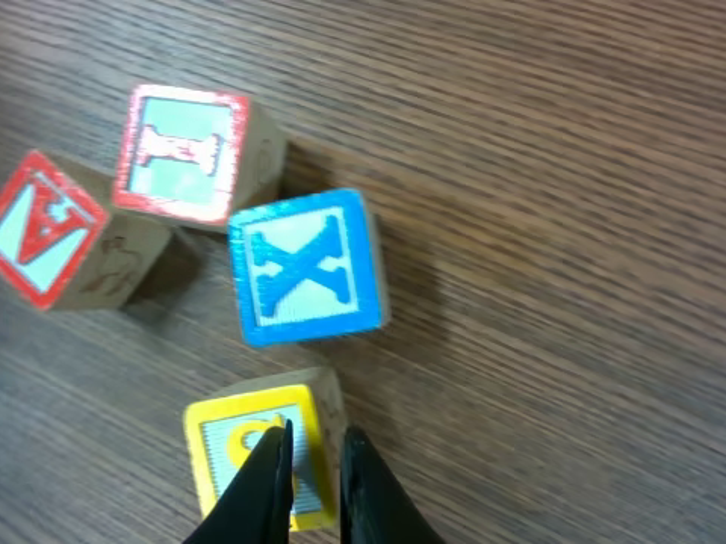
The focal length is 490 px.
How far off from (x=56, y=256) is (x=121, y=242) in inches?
0.60

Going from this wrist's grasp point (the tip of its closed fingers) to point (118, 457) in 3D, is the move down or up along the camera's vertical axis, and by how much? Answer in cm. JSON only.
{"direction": "down", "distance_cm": 2.0}

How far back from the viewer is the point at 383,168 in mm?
133

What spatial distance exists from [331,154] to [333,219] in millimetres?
38

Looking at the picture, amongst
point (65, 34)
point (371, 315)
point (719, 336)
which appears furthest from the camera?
point (65, 34)

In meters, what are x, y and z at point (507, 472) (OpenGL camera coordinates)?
(0.036, -0.050, -0.126)

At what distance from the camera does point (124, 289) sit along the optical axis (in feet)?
0.44

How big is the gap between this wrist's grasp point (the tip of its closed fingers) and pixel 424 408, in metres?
0.04

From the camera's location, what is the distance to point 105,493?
0.453 ft

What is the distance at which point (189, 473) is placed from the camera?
13.5 centimetres

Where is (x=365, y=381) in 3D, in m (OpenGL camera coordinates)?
(0.000, -0.029, -0.131)

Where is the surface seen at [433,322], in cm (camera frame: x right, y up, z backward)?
(1.8, -1.3, -12.9)

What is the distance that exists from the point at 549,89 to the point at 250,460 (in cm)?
11.3

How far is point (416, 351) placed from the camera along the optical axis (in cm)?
12.9

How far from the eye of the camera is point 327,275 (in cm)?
10.2

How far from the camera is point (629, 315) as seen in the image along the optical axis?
0.407 ft

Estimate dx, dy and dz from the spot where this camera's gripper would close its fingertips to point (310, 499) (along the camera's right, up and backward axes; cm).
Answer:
(-0.1, -1.2, -0.5)

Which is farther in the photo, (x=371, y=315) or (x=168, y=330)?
(x=168, y=330)

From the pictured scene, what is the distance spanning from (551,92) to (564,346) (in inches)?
2.52

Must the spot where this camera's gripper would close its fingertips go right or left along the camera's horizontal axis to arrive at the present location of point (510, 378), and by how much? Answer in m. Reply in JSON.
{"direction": "right", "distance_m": 0.046}

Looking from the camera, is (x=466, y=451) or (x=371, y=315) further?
(x=466, y=451)

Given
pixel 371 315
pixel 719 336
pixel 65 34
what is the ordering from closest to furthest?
pixel 371 315, pixel 719 336, pixel 65 34

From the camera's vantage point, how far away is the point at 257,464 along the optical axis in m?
0.07

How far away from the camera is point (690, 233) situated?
0.405ft

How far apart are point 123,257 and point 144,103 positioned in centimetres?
4.0

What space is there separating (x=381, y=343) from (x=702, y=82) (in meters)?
0.10
